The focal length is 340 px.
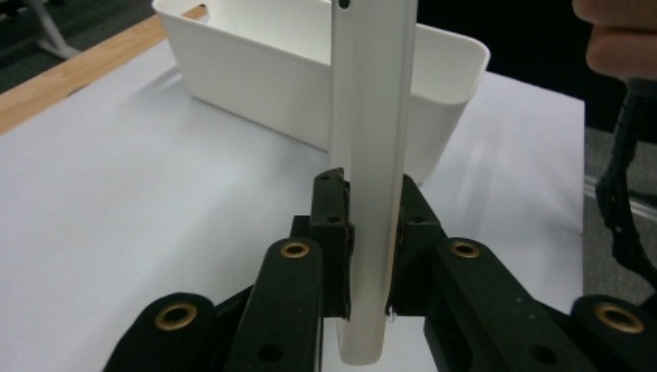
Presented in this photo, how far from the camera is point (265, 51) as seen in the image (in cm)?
25.6

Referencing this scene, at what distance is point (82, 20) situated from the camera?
1.71 metres

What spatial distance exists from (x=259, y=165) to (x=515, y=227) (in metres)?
0.22

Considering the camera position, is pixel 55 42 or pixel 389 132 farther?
pixel 55 42

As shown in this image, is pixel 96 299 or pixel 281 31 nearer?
pixel 96 299

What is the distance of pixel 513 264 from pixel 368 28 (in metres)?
0.25

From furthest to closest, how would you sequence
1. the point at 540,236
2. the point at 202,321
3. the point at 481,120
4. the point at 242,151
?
1. the point at 481,120
2. the point at 242,151
3. the point at 540,236
4. the point at 202,321

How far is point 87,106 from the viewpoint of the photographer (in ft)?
1.12

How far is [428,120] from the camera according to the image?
0.758 ft

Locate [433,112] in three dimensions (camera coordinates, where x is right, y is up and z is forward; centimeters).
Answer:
(7.0, 5.0, 22.5)

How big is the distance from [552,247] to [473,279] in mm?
250

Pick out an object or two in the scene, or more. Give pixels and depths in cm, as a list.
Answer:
- bin (254,70): 27.6 cm

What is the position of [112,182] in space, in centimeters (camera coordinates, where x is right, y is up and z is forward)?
(-18.2, 0.4, 28.2)

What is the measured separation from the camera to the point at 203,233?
0.838ft

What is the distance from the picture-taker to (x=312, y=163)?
0.31 metres

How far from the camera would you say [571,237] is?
27.0cm

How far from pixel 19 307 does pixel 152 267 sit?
0.262ft

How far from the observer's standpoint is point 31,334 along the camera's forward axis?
20.5cm
